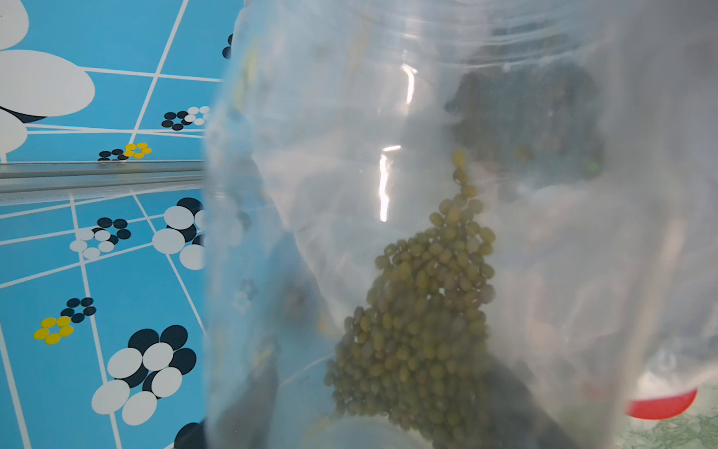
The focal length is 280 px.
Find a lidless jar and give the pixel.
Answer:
[393, 106]

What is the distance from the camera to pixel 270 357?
32.7 cm

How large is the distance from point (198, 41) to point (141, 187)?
251mm

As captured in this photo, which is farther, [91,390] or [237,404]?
[91,390]

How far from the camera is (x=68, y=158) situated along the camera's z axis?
0.434 m

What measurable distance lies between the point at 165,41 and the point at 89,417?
0.433m

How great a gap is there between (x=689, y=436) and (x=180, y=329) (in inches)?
24.40

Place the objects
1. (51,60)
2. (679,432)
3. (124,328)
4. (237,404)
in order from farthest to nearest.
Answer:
(124,328) → (51,60) → (679,432) → (237,404)

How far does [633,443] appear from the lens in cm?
29.0

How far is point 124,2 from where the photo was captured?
31.0cm

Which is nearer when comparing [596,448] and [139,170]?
[596,448]

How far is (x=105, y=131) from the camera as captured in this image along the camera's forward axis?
0.428m

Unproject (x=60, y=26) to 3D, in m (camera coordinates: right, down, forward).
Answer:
(-0.311, -0.193, 0.302)

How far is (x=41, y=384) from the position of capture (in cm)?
34.1

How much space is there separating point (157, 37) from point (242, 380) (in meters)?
0.447

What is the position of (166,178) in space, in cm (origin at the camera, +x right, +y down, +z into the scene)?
(-34.4, -8.0, 52.0)

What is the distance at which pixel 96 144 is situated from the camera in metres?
0.435

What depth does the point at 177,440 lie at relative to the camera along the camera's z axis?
39.2 cm
